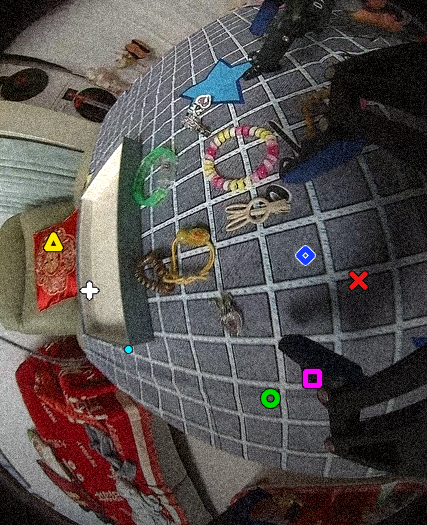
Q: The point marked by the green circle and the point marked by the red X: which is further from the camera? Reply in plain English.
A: Between the point marked by the green circle and the point marked by the red X, the one lying at greater depth is the point marked by the green circle.
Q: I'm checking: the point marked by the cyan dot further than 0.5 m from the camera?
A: No
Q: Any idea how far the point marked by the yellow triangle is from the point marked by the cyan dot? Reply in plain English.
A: The segment joining the point marked by the yellow triangle and the point marked by the cyan dot has a length of 0.824 m.
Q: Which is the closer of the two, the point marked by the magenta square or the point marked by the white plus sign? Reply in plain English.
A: Checking the point marked by the magenta square against the point marked by the white plus sign, the one with less depth is the point marked by the magenta square.
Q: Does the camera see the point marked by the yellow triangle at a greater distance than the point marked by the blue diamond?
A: Yes
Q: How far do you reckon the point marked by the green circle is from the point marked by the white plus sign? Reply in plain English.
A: The estimated distance from the point marked by the white plus sign to the point marked by the green circle is 0.363 m.
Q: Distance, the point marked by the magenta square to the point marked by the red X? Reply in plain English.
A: Between the point marked by the magenta square and the point marked by the red X, the distance is 0.065 m.
